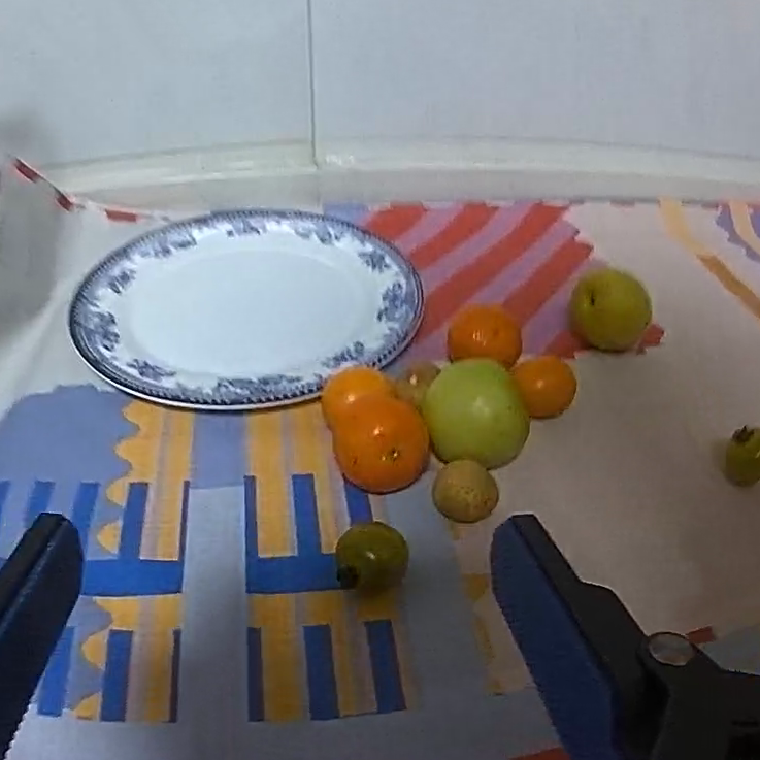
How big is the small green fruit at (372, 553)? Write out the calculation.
True span ≈ 2.8 cm
Opposite edges: (359, 593), (382, 523)
Apparent span = √((382 - 359)² + (593 - 523)²) = 74 px
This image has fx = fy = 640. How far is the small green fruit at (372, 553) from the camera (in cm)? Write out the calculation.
Depth = focal length · true span / apparent span = 640 · 2.8 / 74 = 24.2 cm
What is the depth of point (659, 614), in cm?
21.0
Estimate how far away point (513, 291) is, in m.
0.403
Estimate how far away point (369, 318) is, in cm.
37.1
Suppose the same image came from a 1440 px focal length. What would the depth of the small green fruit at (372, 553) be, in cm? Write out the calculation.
Depth = focal length · true span / apparent span = 1440 · 2.8 / 74 = 54.5 cm
